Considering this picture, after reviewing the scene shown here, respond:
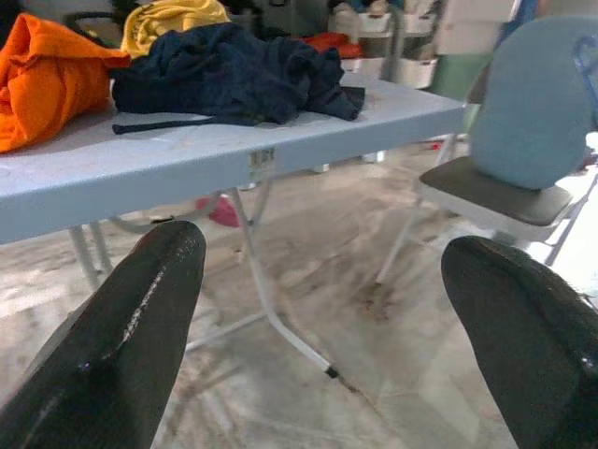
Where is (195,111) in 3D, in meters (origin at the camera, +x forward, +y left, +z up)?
(0.480, 0.134, 0.143)

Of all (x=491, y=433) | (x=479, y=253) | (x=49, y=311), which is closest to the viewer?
(x=479, y=253)

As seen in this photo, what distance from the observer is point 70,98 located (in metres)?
0.390

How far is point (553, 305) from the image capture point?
0.066m

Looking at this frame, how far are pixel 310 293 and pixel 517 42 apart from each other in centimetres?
97.6

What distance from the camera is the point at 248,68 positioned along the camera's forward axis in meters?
0.461

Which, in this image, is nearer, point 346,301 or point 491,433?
point 491,433

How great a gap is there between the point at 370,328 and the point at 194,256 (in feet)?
3.628

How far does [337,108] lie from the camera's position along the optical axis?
0.489 m

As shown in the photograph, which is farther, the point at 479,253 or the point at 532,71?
the point at 532,71

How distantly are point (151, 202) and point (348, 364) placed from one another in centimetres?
82.9

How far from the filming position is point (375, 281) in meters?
1.301

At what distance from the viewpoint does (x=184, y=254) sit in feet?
0.274

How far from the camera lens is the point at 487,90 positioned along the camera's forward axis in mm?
1143

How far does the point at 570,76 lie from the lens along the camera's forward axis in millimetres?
1002

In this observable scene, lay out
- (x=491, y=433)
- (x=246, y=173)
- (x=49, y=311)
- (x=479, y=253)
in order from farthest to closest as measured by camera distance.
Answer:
(x=49, y=311) → (x=491, y=433) → (x=246, y=173) → (x=479, y=253)

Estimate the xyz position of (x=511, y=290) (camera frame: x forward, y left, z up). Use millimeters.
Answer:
(74, -42, -13)

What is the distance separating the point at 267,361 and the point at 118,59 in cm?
82.5

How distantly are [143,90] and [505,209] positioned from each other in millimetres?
890

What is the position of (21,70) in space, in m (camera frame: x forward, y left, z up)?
(0.354, 0.263, 0.145)

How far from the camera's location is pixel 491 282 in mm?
82

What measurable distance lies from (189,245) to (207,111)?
16.51 inches
